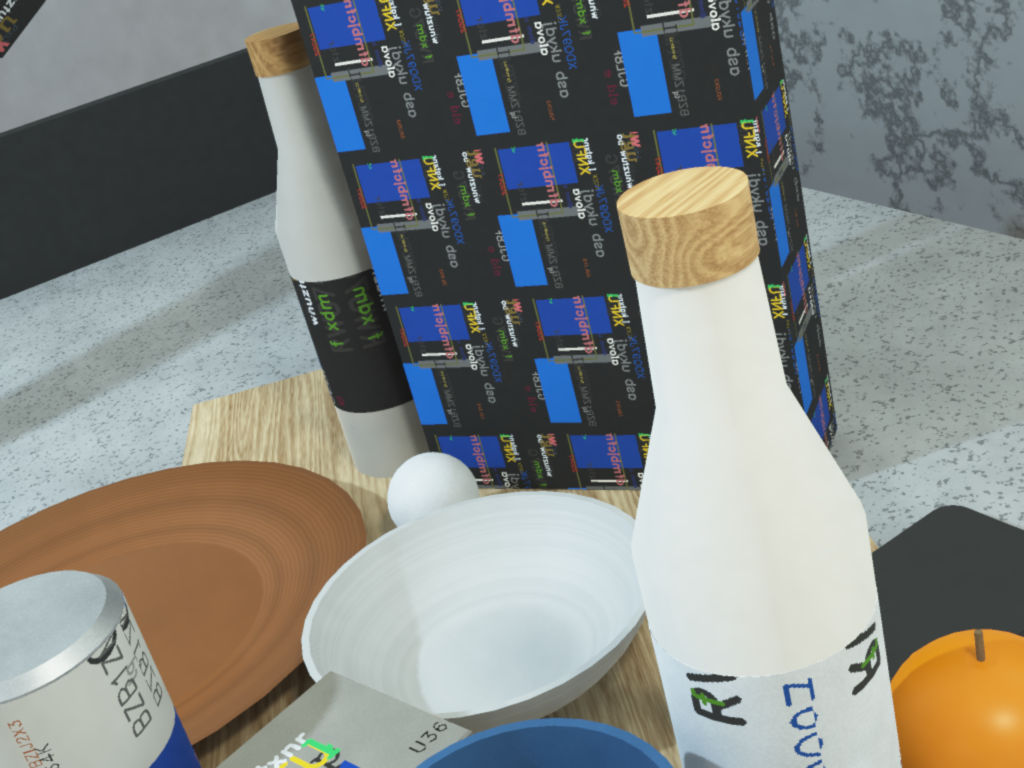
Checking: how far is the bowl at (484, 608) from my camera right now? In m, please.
About 0.568m.
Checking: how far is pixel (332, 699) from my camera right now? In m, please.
About 0.430m.
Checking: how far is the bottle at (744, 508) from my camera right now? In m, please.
About 0.311m.
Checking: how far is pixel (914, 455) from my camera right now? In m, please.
About 0.601m.
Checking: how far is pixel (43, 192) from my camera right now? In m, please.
About 1.140m.
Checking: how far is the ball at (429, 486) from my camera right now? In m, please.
About 0.605m.
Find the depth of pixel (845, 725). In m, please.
About 0.335m.
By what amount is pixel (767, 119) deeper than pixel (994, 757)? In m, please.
About 0.157m.
